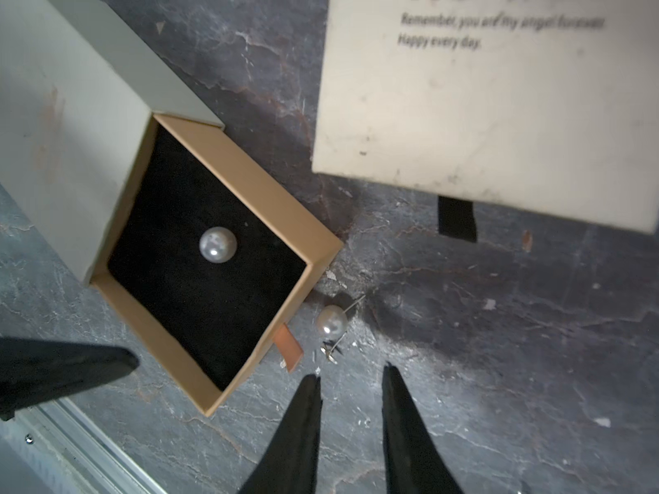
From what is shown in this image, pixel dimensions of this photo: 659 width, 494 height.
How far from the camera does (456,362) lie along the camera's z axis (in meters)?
0.110

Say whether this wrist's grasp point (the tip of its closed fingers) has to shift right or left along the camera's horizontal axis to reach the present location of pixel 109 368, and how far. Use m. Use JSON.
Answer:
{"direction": "left", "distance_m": 0.081}

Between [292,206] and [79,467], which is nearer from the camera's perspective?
[292,206]

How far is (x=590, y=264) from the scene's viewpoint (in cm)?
8.5

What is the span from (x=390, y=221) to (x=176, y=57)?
4.92 inches

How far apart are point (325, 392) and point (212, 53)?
15.8 centimetres

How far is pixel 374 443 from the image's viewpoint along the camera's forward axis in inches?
5.30

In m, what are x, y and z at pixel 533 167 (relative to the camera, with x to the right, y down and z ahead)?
(0.045, -0.017, 0.058)

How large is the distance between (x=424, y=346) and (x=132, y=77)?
15.1 cm

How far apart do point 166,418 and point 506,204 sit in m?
0.237

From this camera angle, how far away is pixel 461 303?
10.4cm

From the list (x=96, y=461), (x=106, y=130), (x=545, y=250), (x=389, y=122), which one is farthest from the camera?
(x=96, y=461)

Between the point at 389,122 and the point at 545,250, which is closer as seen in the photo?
the point at 389,122

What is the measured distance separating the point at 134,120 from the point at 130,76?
0.057 feet

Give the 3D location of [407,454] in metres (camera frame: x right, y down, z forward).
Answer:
(0.018, 0.044, 0.063)

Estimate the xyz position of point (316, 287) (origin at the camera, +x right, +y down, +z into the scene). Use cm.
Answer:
(-0.5, 1.7, 12.9)

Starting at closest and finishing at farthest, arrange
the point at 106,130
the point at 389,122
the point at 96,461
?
1. the point at 389,122
2. the point at 106,130
3. the point at 96,461

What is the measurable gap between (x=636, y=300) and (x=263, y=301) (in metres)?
0.130

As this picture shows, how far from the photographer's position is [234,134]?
13.0cm

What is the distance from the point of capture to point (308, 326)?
0.445ft

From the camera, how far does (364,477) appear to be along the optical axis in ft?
0.463

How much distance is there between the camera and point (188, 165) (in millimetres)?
117

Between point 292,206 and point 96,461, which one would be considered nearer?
point 292,206

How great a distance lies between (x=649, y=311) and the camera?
0.082 metres

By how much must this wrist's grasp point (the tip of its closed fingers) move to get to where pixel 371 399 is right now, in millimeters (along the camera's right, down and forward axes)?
(13, 18, 34)

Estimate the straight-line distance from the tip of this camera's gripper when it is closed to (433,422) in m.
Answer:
0.051

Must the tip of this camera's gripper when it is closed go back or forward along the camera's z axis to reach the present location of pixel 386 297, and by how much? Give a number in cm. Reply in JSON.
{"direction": "forward", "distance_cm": 2.0}
